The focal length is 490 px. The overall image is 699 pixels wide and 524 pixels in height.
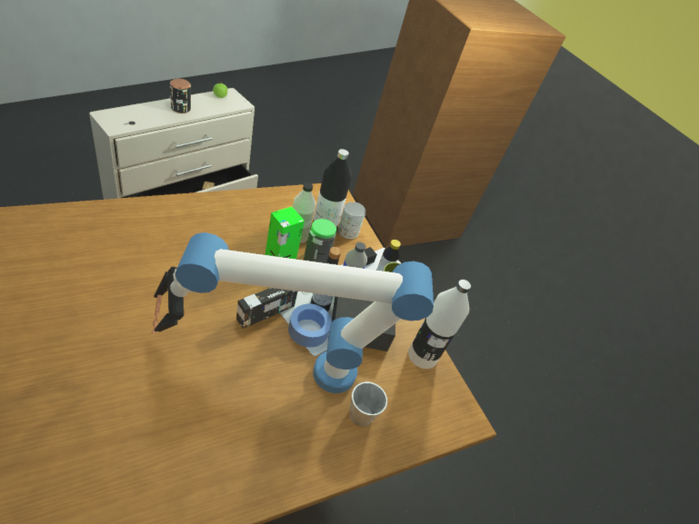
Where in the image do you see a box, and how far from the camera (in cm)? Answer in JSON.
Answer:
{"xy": [284, 233], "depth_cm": 138.1}

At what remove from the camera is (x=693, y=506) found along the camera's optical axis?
1.995m

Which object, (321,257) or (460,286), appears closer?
(460,286)

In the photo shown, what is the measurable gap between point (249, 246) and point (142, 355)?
0.481 m

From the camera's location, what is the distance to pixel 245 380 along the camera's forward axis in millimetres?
1224

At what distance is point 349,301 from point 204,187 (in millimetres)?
1120

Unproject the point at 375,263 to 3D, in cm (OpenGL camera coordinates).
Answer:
(8.7, -0.6, -161.8)

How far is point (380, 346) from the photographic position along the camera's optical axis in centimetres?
136.4

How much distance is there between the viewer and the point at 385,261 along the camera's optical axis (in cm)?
152.7

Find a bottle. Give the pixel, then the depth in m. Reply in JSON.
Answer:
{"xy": [389, 254], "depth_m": 1.510}

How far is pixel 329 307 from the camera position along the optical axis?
1420 mm

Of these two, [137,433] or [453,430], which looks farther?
[453,430]

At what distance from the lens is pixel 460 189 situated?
2.544m

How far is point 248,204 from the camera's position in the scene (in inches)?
66.25

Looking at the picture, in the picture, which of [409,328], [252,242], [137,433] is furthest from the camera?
[252,242]

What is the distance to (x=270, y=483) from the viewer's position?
106.5 cm

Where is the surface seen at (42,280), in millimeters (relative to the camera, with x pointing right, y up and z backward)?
(-810, -48, -1293)

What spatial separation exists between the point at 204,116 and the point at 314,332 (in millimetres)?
1101

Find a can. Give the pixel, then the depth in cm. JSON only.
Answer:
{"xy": [351, 220], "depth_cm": 161.1}

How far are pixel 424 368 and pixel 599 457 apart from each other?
1208mm
